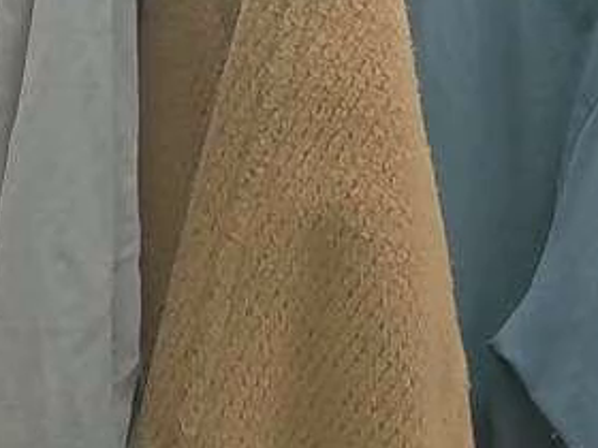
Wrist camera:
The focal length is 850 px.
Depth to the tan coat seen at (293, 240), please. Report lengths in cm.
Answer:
It's 28.5 centimetres away.
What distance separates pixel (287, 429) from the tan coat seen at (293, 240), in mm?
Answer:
About 64 millimetres, straight-line.
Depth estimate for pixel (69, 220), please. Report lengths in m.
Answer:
Roughly 0.298 metres from the viewpoint.
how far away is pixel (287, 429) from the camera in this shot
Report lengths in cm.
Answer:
Its depth is about 28.4 centimetres.
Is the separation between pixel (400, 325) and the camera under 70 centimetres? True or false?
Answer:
True
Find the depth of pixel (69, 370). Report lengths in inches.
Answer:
Estimated at 11.4 inches.
